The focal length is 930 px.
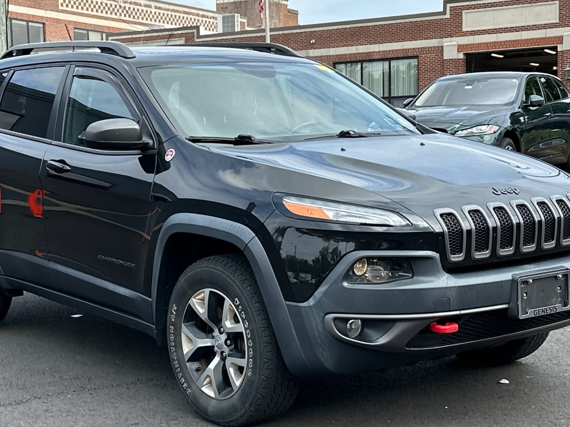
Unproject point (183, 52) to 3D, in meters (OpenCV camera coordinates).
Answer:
(-0.58, -0.92, 5.28)

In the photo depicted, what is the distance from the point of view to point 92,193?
485 cm

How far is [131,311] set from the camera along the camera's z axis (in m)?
4.70

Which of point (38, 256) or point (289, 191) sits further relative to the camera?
point (38, 256)

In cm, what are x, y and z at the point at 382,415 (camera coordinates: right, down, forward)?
(46, 95, 438)

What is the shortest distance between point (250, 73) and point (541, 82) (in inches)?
404

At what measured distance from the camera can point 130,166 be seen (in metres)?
4.67

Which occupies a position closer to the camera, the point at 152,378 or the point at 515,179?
the point at 515,179

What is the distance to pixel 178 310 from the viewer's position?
4373 mm

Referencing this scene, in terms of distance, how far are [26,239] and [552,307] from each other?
9.95ft

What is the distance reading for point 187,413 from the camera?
4438mm

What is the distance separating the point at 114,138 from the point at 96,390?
1342 mm

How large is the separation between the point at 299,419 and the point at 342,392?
48cm

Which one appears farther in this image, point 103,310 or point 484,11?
point 484,11

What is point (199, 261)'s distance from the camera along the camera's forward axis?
427 cm

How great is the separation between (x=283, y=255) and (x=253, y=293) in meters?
0.27

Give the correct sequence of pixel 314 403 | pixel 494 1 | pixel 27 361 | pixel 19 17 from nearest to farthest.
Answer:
1. pixel 314 403
2. pixel 27 361
3. pixel 494 1
4. pixel 19 17

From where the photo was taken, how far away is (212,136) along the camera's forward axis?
460 cm

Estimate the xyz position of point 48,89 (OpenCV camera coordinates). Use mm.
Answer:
(-1405, -737, 5476)

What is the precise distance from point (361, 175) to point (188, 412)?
1431 mm

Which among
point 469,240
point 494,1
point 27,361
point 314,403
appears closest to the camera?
point 469,240

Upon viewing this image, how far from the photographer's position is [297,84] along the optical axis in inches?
211

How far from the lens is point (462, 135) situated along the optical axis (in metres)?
12.6
